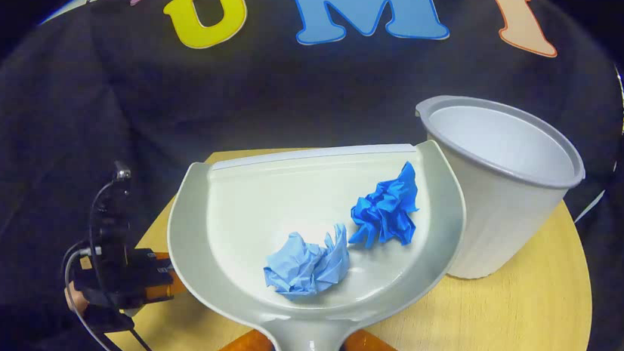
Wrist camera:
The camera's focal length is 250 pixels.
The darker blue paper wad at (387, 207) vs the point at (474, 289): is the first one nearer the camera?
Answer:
Yes
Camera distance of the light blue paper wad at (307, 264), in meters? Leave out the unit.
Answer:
0.159
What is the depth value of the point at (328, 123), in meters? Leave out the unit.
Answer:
0.507
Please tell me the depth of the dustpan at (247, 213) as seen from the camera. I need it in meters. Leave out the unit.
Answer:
0.199
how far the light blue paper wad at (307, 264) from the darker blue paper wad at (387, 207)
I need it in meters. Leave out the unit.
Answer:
0.074
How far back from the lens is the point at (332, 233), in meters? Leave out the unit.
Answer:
0.181
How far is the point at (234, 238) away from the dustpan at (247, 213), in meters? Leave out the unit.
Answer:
0.027
